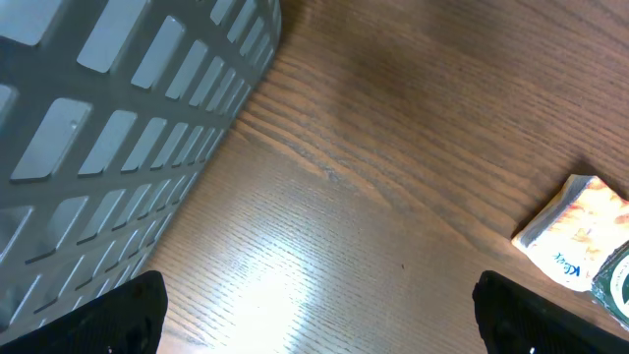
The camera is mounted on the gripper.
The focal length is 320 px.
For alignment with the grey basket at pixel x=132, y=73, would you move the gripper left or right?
Left.

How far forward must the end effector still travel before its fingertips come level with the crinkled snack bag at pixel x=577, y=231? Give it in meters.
Approx. 0.121 meters.

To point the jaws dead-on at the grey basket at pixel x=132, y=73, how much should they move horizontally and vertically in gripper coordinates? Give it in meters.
Left: 0.066 meters, up: 0.056 meters.

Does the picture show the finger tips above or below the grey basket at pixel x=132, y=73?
Below.

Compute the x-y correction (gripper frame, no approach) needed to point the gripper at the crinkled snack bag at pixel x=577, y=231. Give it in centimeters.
Right: 19.3 centimeters, down: 6.6 centimeters.

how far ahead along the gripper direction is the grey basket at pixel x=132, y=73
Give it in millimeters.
Approx. 49 millimeters.

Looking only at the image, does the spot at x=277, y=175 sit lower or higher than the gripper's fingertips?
Higher.

